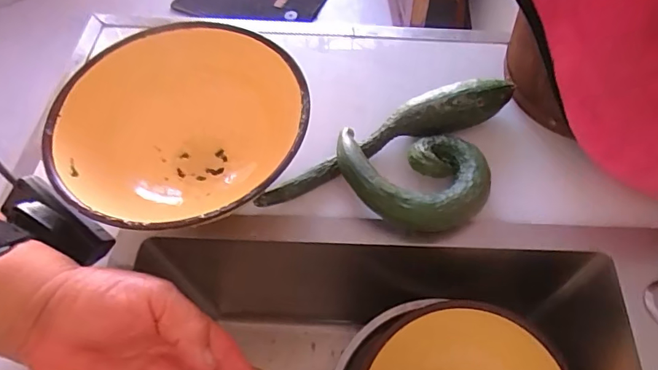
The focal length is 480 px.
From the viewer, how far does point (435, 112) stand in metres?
0.398

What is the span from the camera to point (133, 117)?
0.407m

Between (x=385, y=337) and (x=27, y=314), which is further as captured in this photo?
(x=385, y=337)

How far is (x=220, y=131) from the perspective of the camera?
0.407 meters

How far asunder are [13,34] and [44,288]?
1.944 m

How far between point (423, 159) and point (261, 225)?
0.452 ft

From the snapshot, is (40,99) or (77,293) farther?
(40,99)

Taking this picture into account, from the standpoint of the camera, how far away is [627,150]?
337mm

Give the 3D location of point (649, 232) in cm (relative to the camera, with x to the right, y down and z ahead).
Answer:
(25.6, 3.8, 36.3)

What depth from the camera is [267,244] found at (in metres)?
0.377

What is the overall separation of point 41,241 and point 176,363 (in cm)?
11.2

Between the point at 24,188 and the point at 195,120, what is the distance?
0.429 feet

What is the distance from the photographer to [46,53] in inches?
72.07

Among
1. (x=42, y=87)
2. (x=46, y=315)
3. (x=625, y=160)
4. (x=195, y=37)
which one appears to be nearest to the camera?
(x=46, y=315)

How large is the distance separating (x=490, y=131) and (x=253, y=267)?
0.243 meters

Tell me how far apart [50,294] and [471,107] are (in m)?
0.326

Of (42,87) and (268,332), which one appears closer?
(268,332)

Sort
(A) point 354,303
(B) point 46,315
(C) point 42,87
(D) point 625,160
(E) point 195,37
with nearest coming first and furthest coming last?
(B) point 46,315
(D) point 625,160
(E) point 195,37
(A) point 354,303
(C) point 42,87

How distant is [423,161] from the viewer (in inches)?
14.57

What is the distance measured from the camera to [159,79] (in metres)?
0.396

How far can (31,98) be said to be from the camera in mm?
1889

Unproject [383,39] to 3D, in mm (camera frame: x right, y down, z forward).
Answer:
(58, -155, 502)

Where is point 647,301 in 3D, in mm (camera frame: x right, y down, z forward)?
(236, 86, 338)
